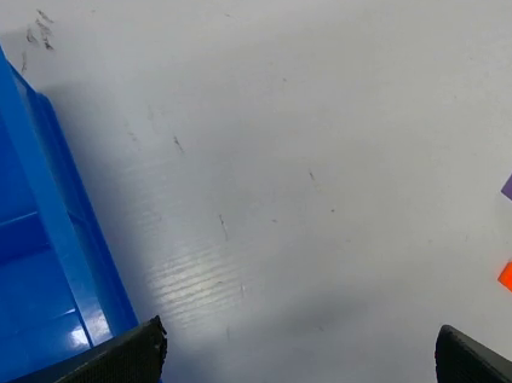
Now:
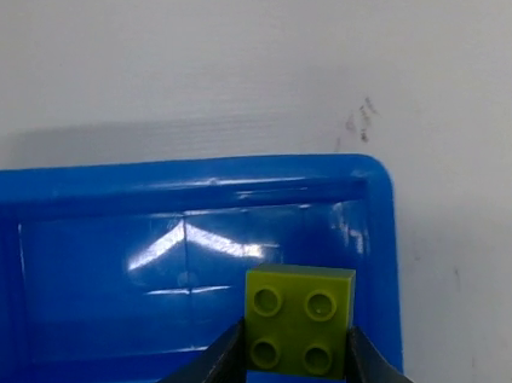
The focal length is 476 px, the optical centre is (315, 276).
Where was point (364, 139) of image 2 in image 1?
[49, 47]
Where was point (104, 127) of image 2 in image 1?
out of view
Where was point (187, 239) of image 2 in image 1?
out of view
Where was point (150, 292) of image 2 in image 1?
out of view
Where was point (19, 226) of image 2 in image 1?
out of view
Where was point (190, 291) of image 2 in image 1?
out of view
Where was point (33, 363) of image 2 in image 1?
out of view
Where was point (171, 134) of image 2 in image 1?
out of view
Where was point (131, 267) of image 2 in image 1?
out of view
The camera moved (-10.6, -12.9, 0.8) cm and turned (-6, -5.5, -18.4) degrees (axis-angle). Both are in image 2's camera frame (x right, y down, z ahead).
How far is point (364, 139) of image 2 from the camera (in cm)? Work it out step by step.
Match in image 1: (49, 47)
Lens distortion: small
With the camera's turn undone = (49, 47) rotated by (6, 5.5, 18.4) degrees = (184, -75)
Shift in y = -75 - 139 = -214 px
Pixels from centre = -75 - 276 = -351 px
Depth = (focal length * move down - pixels from centre * move ahead) / shift = (476 * (-12.9) - (-351) * 0.8) / (-214) = (-6140.4 - (-280.8)) / (-214) = -5859.6 / (-214) = 27.4 cm
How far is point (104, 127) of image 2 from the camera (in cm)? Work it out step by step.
Match in image 1: out of view, so can't triangulate
Estimated depth ≈ 26.0 cm
